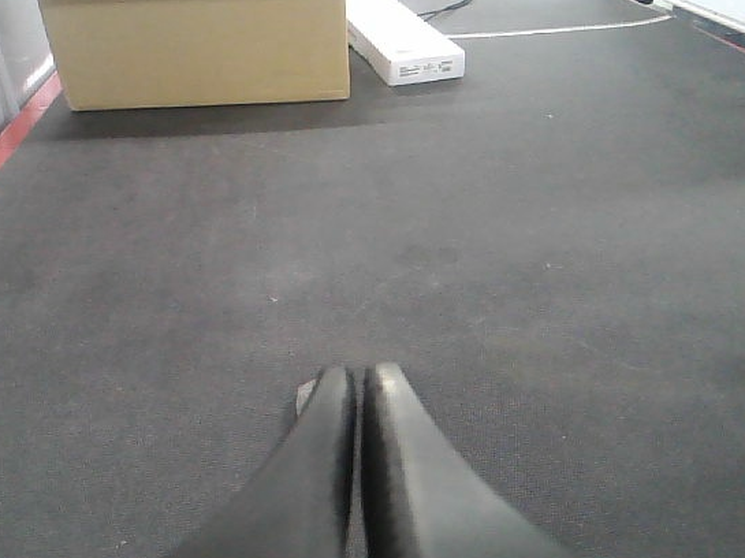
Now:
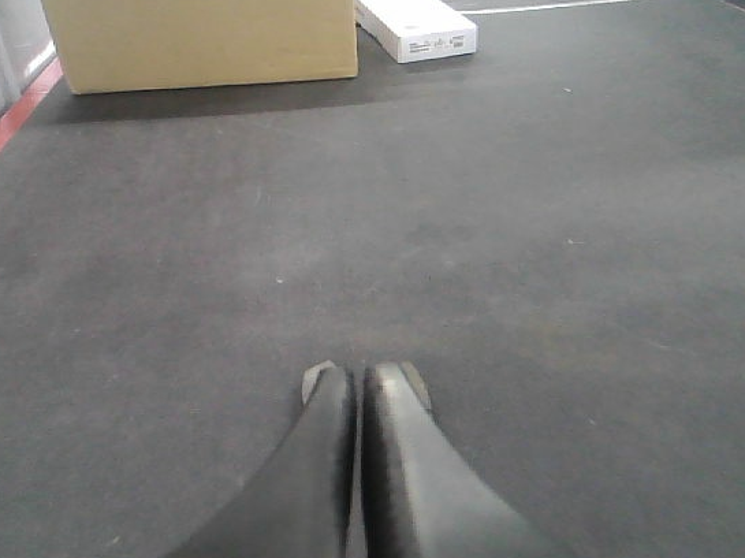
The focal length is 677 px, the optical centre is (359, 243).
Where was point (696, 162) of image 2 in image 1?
[668, 189]
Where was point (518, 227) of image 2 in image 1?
[500, 250]
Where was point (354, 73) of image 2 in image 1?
[346, 95]
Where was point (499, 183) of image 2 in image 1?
[483, 207]
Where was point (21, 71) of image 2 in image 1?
[19, 86]
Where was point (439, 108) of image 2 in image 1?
[427, 132]
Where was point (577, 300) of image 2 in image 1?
[553, 321]
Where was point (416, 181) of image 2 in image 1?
[404, 203]
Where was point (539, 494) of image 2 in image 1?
[514, 503]
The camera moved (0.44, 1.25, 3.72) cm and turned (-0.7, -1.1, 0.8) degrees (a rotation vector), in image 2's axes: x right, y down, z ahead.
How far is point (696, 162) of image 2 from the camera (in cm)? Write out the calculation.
Same point in image 1: (668, 189)
Lens distortion: small
With the camera's turn undone = (668, 189) rotated by (0.7, 1.1, -0.8) degrees = (683, 176)
Shift in y = 176 - 162 = 14 px
Pixels from centre = 176 - 243 = -67 px
Depth = (focal length * move down - pixels from centre * move ahead) / shift = (677 * 1.25 - (-67) * 3.72) / 14 = (846.25 - (-249.24)) / 14 = 1095.49 / 14 = 78.2 cm
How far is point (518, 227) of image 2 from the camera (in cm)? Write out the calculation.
Same point in image 1: (500, 250)
Lens distortion: small
With the camera's turn undone = (500, 250) rotated by (0.7, 1.1, -0.8) degrees = (514, 240)
Shift in y = 240 - 227 = 13 px
Pixels from centre = 240 - 243 = -3 px
Depth = (focal length * move down - pixels from centre * move ahead) / shift = (677 * 1.25 - (-3) * 3.72) / 13 = (846.25 - (-11.16)) / 13 = 857.41 / 13 = 66.0 cm
